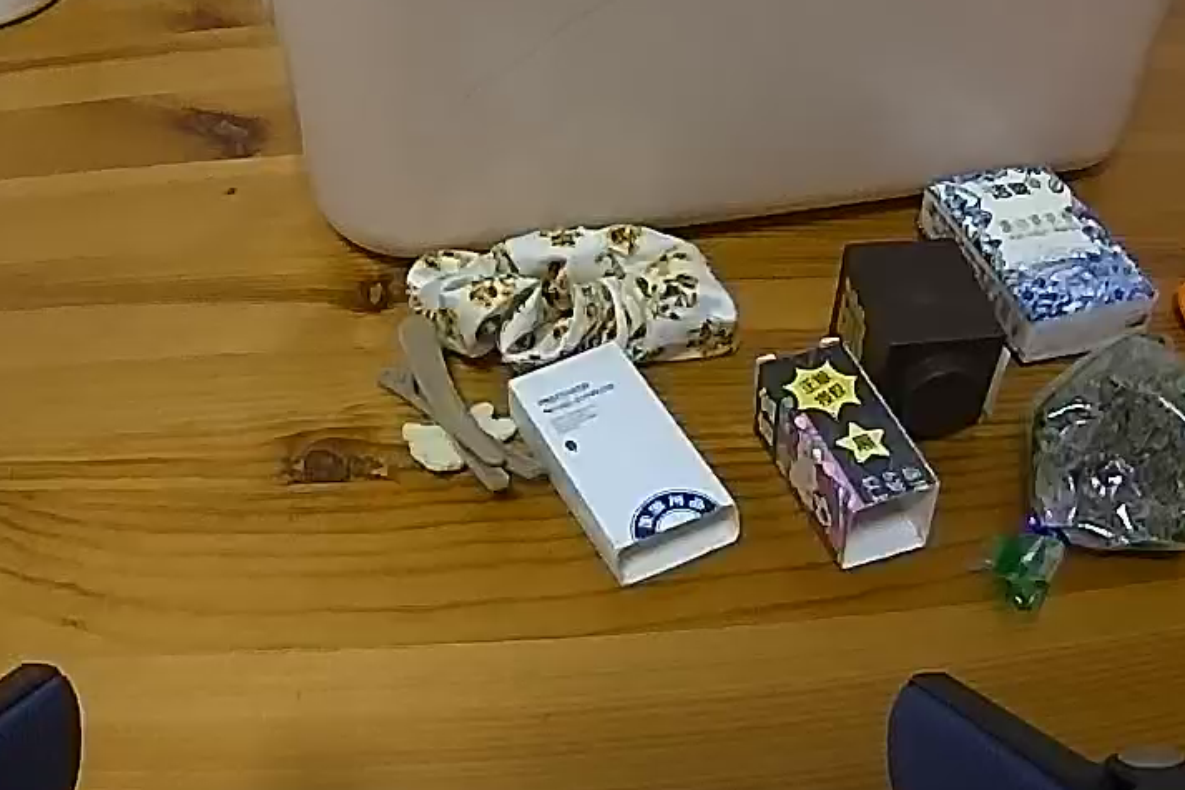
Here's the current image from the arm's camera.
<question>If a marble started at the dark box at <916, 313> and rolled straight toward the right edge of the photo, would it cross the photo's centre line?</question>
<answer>no</answer>
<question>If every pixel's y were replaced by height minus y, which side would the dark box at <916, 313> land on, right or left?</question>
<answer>right</answer>
